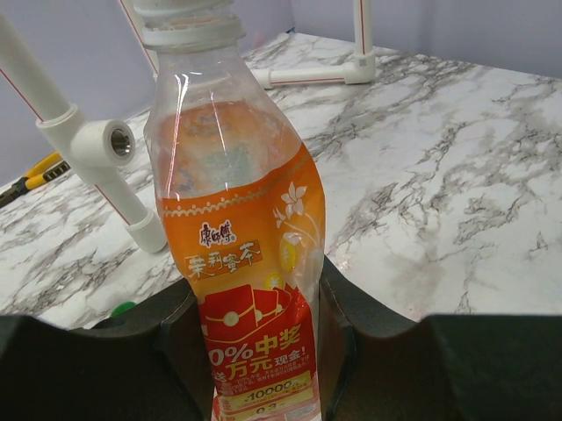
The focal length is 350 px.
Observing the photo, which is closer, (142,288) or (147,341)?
(147,341)

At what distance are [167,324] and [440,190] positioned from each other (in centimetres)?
35.7

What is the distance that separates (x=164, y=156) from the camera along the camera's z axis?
0.331 feet

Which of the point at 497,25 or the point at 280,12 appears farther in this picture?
the point at 280,12

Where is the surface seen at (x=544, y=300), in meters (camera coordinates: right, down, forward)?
(0.206, 0.068, 0.269)

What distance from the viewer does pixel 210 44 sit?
0.322 feet

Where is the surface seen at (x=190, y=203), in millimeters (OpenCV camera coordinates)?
(-27, -3, 97)

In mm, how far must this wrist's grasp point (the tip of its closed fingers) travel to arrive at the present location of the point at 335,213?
237

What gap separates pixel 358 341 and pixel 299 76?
0.596 meters

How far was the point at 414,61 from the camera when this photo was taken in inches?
22.85

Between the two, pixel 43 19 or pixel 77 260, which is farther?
pixel 43 19

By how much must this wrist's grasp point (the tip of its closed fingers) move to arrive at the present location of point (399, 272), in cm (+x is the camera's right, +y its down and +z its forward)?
(11.1, 3.3, 16.2)

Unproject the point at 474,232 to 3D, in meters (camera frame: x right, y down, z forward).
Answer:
(0.181, 0.017, 0.324)

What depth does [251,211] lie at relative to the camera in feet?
0.333

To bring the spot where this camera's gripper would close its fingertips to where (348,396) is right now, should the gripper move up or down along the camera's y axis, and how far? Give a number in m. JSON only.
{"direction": "down", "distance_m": 0.016}

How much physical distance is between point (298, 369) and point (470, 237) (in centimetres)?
27.2

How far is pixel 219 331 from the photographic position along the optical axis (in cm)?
10.2

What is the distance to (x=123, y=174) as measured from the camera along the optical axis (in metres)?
0.519

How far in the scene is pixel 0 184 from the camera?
572 mm

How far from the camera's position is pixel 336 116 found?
512mm

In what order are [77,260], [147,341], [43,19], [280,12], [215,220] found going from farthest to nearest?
1. [280,12]
2. [43,19]
3. [77,260]
4. [215,220]
5. [147,341]

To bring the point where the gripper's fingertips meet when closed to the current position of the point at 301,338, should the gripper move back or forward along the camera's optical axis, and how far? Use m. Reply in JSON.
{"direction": "back", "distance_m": 0.039}

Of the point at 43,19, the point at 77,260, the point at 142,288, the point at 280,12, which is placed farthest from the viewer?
the point at 280,12

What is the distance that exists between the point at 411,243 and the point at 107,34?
0.595m

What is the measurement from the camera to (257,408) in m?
0.112

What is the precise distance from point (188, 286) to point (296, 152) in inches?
2.18
